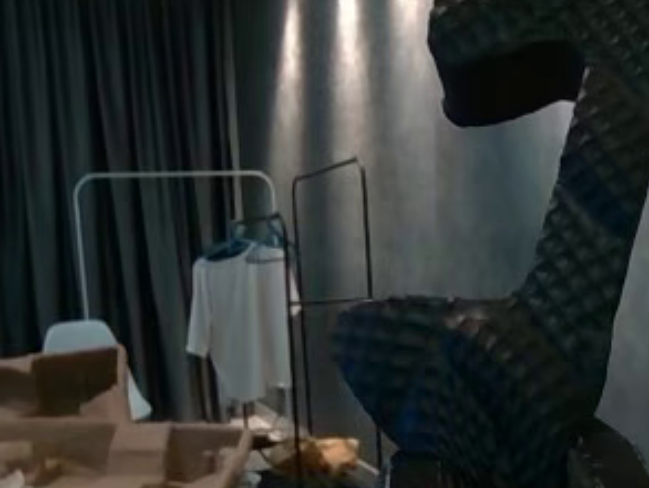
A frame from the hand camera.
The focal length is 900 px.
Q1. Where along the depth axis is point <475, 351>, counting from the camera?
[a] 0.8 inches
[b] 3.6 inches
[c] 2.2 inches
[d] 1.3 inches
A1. b

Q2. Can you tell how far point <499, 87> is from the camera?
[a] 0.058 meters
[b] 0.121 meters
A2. b

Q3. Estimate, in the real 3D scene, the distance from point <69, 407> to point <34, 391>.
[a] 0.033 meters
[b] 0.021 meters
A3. a

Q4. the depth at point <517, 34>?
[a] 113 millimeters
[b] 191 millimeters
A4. a

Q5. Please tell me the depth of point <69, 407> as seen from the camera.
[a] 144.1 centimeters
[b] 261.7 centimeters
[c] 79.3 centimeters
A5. c

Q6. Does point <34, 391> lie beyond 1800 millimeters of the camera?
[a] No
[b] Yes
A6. a

